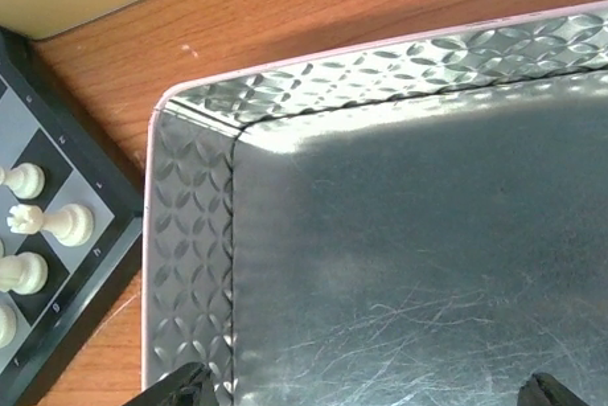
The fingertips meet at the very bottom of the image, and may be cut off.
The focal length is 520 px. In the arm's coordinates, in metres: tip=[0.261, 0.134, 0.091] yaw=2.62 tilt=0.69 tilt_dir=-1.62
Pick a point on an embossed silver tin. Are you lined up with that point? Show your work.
Embossed silver tin: pixel (401, 226)
Spot straight below the gripper: (460, 341)
Gap right in the picture ~ -0.020 m
Gap up in the picture ~ 0.038 m
Picture right, in the arm's axes = (cos(yaw), sin(yaw)) = (cos(2.62), sin(2.62)) = (-0.867, 0.498)
Picture up, in the arm's axes = (-sin(yaw), cos(yaw)) = (-0.498, -0.867)
Move = gap right * picture right + gap up * picture up = -0.020 * (-0.867, 0.498) + 0.038 * (-0.498, -0.867) = (-0.002, -0.043) m
Target = tip + move = (0.261, 0.134) + (-0.002, -0.043) = (0.259, 0.091) m
Length of the move = sqrt((-0.002)**2 + (-0.043)**2) = 0.043 m
Lined up (within 0.02 m)? 0.043 >= 0.02, so no
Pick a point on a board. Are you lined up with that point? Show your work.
Board: pixel (8, 117)
Spot straight below the gripper: (460, 341)
Gap right in the picture ~ -0.205 m
Gap up in the picture ~ 0.098 m
Picture right, in the arm's axes = (cos(yaw), sin(yaw)) = (cos(2.62), sin(2.62)) = (-0.867, 0.498)
Picture up, in the arm's axes = (-sin(yaw), cos(yaw)) = (-0.498, -0.867)
Move = gap right * picture right + gap up * picture up = -0.205 * (-0.867, 0.498) + 0.098 * (-0.498, -0.867) = (0.129, -0.187) m
Target = tip + move = (0.261, 0.134) + (0.129, -0.187) = (0.390, -0.053) m
Length of the move = sqrt(0.129**2 + (-0.187)**2) = 0.227 m
Lined up (within 0.02 m)? 0.227 >= 0.02, so no
